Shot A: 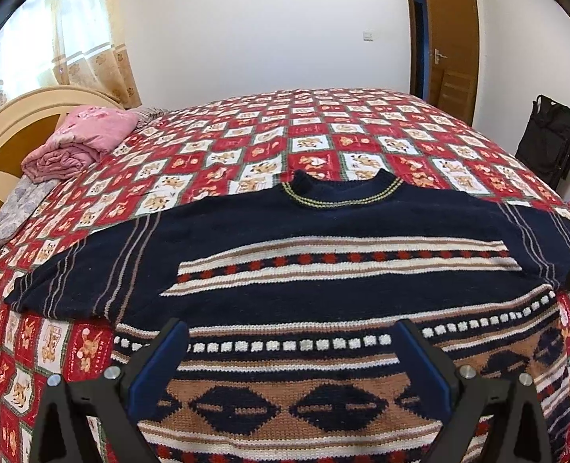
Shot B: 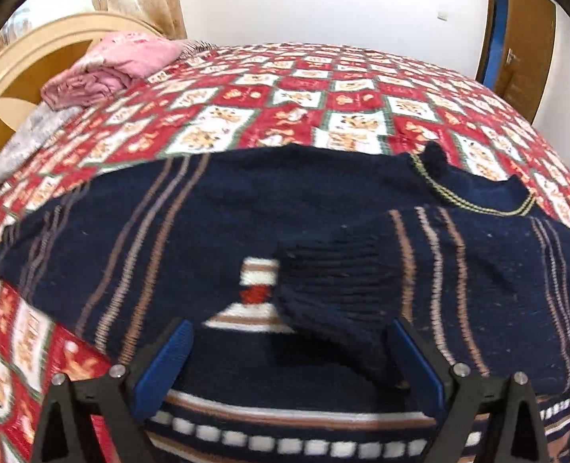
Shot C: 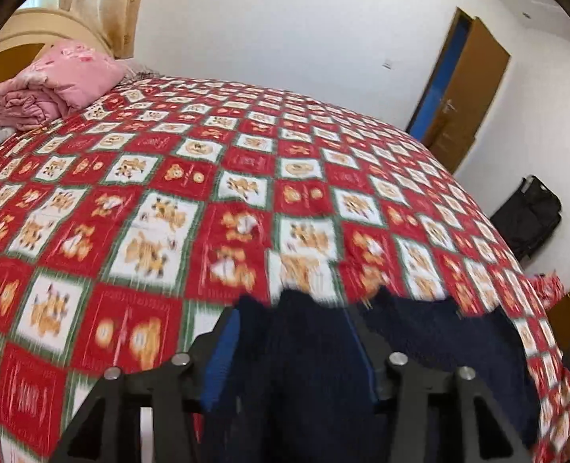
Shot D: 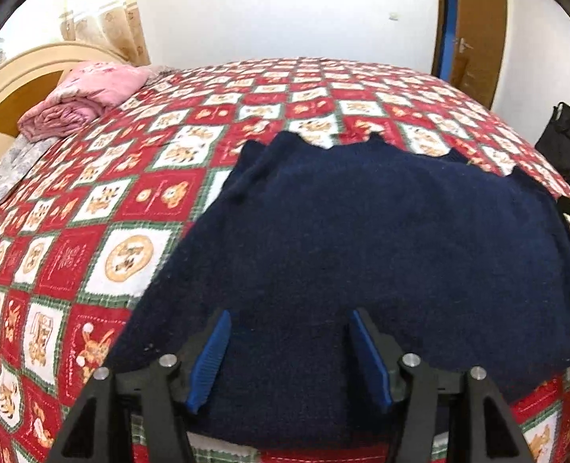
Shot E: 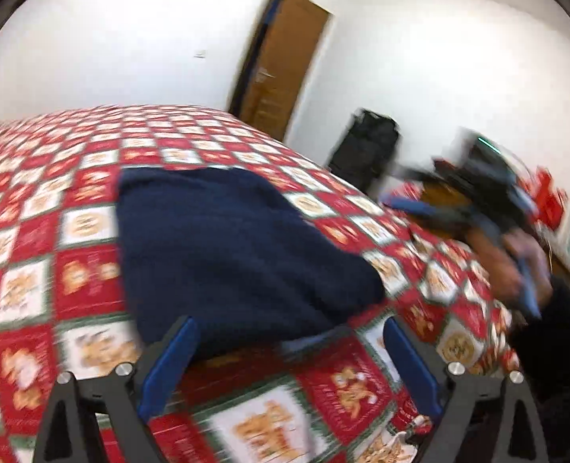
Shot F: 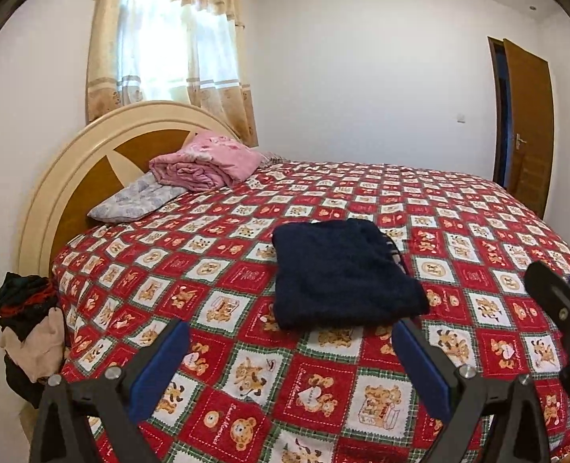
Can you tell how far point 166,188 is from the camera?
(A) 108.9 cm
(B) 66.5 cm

(A)

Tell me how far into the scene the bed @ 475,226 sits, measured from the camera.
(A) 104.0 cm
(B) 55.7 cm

(B)

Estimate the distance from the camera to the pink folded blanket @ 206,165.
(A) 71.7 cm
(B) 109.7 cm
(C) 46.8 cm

(B)

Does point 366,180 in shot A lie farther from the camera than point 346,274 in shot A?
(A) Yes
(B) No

(A)

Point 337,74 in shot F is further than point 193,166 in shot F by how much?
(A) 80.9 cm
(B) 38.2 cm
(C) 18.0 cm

(A)

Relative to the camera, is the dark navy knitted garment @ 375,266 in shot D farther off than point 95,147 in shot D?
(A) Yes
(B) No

(B)

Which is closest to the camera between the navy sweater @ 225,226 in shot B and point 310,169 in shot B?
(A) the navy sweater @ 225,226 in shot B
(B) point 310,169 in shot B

(A)

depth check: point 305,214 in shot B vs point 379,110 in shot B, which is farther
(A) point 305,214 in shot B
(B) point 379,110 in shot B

(B)

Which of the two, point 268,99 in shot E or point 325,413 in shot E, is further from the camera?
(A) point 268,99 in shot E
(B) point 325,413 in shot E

(A)

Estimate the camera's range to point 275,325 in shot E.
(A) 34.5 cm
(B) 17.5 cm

(B)

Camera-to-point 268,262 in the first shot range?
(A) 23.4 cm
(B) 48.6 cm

(A)

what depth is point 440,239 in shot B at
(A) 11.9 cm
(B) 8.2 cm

(A)

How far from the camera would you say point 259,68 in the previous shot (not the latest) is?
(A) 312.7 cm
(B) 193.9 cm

(B)

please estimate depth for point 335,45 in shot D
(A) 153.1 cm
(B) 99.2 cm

(A)

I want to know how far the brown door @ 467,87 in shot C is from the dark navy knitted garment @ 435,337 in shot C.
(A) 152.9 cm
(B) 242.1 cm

(B)

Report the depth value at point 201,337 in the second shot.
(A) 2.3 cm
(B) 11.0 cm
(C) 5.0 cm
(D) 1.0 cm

(B)

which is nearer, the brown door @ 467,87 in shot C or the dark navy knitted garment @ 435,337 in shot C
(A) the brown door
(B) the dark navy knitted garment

(B)

